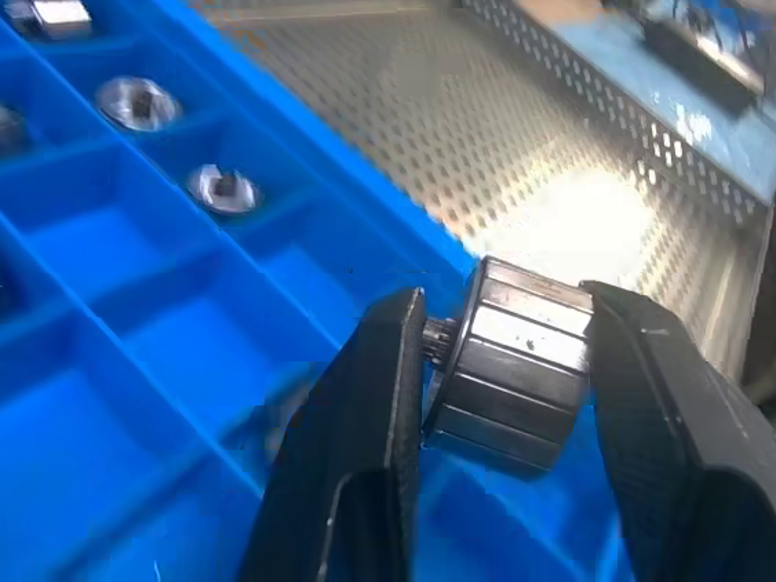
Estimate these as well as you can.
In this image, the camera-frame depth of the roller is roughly 3.4 inches.
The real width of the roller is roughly 1.1 inches.
